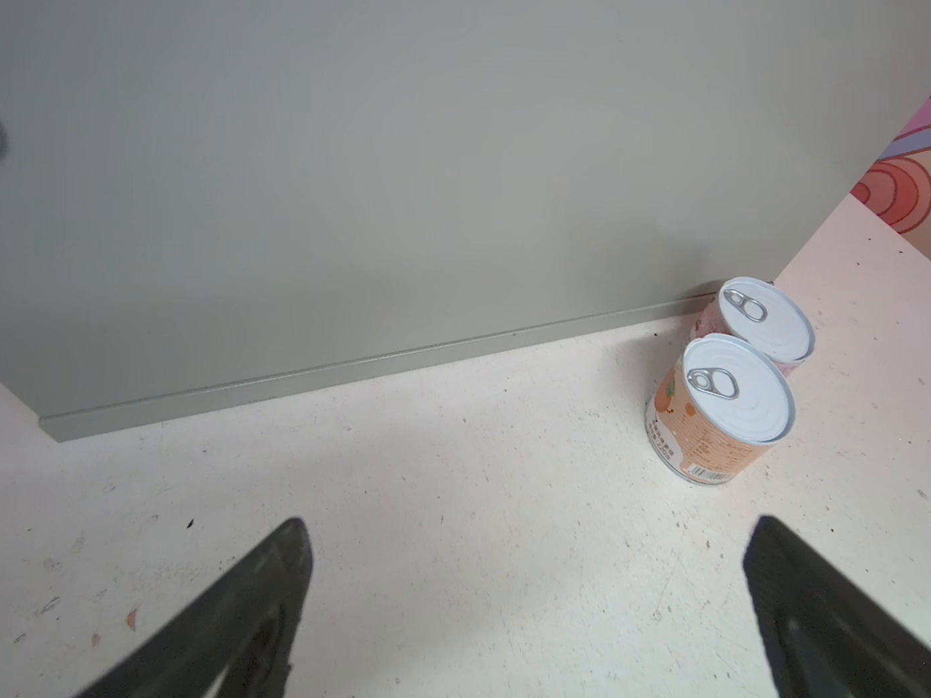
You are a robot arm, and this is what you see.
[request] How far in front of the end effector tip, along its axis, is the peach-orange can at pixel <721, 408>? Give it in centimeters. Leave out the unit.
[reply] 15.0
[request] Say whether the arm needs to shift left or right to align with the peach-orange can at pixel <721, 408>.
[reply] right
